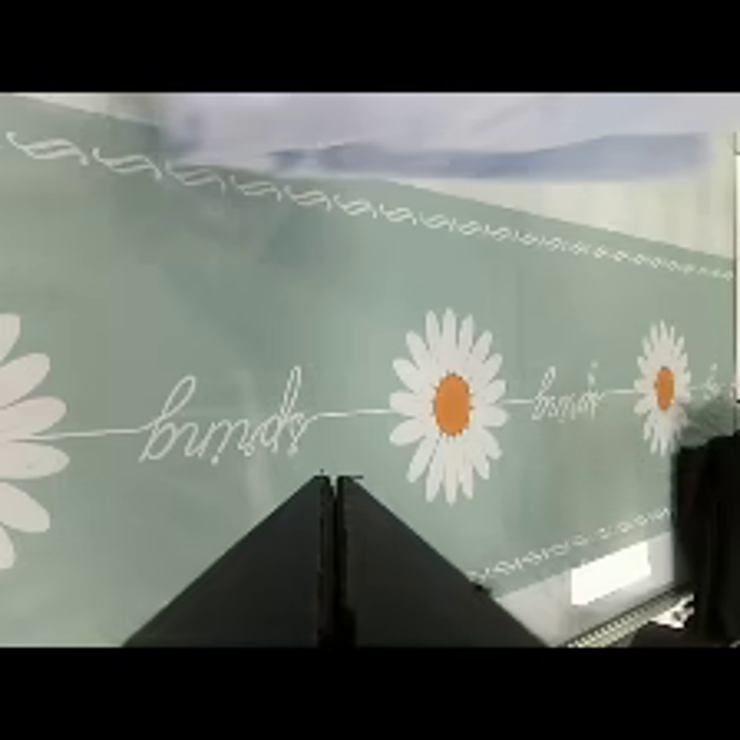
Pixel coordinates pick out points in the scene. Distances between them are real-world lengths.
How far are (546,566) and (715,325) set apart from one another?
0.369m

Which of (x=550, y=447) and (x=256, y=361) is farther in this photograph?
(x=550, y=447)

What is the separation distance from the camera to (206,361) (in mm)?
364

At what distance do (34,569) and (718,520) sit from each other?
24.32 inches

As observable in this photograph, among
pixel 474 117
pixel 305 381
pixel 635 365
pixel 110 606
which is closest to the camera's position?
pixel 110 606

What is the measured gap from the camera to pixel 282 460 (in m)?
0.395

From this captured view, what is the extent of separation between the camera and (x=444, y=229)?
486 mm

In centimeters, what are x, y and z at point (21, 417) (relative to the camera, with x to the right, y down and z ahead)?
(-12.4, 1.4, 30.4)

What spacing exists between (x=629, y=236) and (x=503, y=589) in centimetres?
31.7

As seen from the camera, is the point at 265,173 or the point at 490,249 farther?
the point at 490,249

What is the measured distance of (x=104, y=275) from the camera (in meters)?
0.329

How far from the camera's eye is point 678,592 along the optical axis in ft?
2.349

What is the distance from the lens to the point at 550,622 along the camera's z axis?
574mm

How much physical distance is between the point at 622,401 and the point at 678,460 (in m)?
0.125

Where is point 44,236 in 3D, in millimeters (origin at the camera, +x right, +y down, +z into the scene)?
(-118, -58, 311)

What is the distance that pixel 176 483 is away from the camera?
0.352 metres

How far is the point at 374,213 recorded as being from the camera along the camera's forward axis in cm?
44.4

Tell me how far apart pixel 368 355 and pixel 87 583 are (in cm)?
19.1

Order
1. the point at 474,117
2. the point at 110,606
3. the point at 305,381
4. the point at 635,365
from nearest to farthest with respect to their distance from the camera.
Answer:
1. the point at 110,606
2. the point at 305,381
3. the point at 474,117
4. the point at 635,365

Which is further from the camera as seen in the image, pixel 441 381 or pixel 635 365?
pixel 635 365

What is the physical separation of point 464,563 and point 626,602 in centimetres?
23.3

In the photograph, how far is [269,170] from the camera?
391mm

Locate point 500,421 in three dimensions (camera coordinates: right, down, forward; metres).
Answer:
(0.103, 0.026, 0.527)
